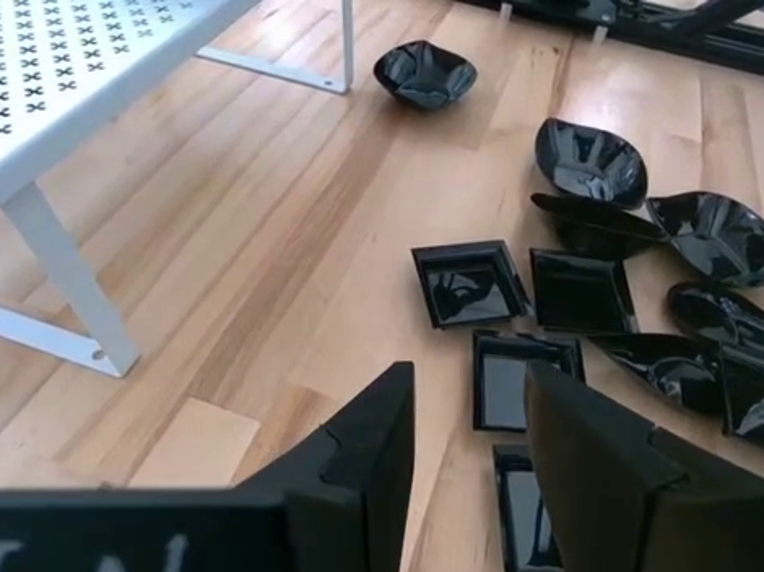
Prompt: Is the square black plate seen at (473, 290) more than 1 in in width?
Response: yes

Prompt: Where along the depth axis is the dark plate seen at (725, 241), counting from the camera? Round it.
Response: 14 in

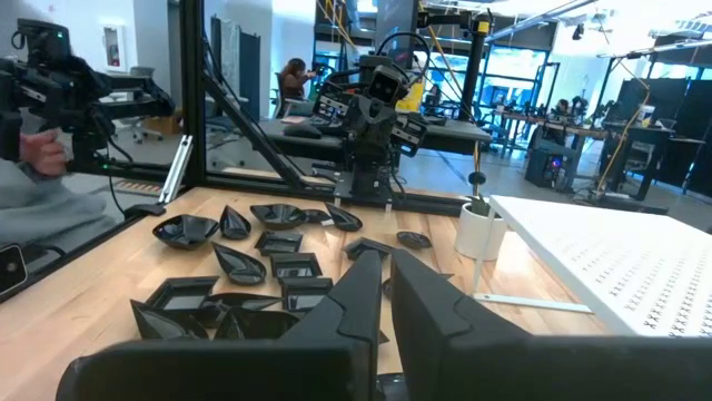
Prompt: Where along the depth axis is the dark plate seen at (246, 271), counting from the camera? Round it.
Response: 18 in

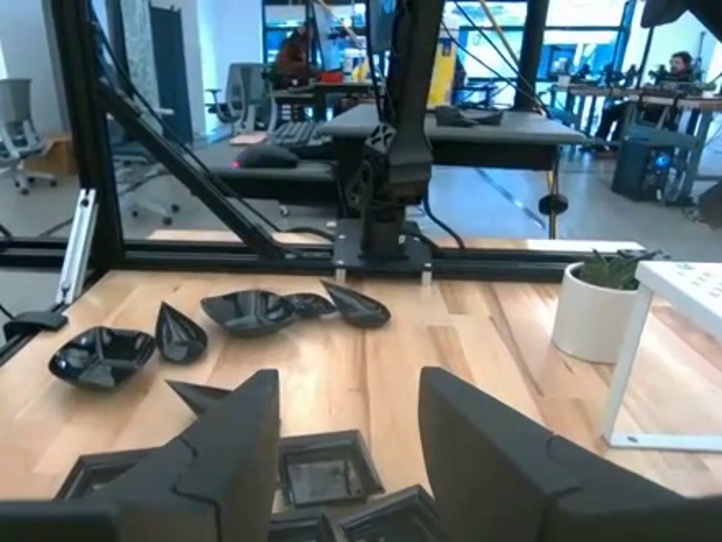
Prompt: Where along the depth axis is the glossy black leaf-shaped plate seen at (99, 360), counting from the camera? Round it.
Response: 18 in

